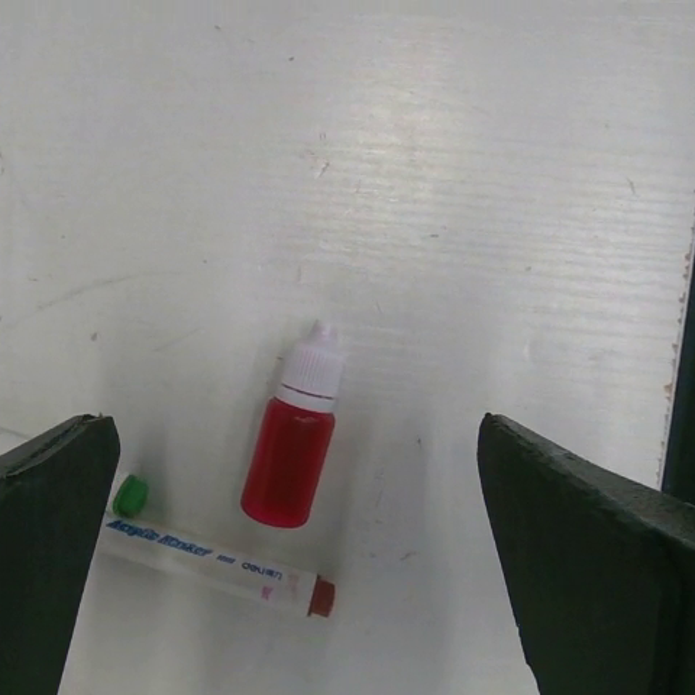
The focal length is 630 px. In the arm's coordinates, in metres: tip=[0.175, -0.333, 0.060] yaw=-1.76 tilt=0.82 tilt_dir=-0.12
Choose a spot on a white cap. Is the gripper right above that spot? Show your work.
White cap: at (314, 361)
Where the gripper would land: (301, 414)
Error right in the picture: about 0.003 m
Error up in the picture: about 0.014 m
Picture right, in the arm's axes = (cos(yaw), sin(yaw)) = (cos(-1.76), sin(-1.76)) = (-0.188, -0.982)
Picture up, in the arm's axes = (-sin(yaw), cos(yaw)) = (0.982, -0.188)
Move = error right * picture right + error up * picture up = 0.003 * (-0.188, -0.982) + 0.014 * (0.982, -0.188) = (0.013, -0.006) m
Goal = tip + move = (0.175, -0.333) + (0.013, -0.006) = (0.188, -0.339) m
Distance to move = sqrt(0.013^2 + (-0.006)^2) = 0.014 m
Lined up (within 0.02 m)? 0.014 < 0.02, so yes
